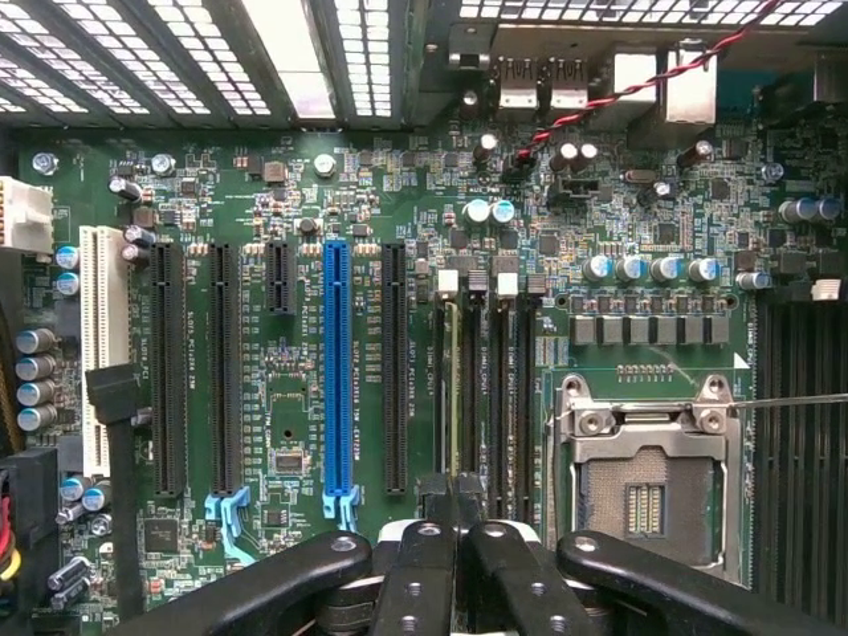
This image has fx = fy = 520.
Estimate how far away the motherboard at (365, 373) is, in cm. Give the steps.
Actual size ≈ 27.4 cm
Endpoints: (27, 383), (755, 363)
Apparent size = √((755 - 27)² + (383 - 363)²) = 728 px
Depth = focal length × actual size / apparent size = 520 × 27.4 / 728 = 19.6 cm
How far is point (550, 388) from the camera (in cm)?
20.0
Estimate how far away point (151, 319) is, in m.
0.187
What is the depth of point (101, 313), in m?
0.178
